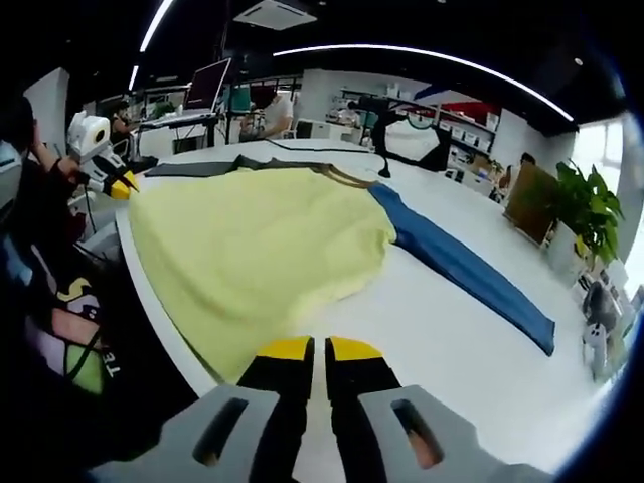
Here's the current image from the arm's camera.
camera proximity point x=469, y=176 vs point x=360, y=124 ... Point x=469, y=176
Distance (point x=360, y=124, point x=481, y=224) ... 4.06 meters
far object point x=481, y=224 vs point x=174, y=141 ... Point x=174, y=141
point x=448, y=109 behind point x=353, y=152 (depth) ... 2.79 meters
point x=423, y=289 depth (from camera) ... 0.20 meters
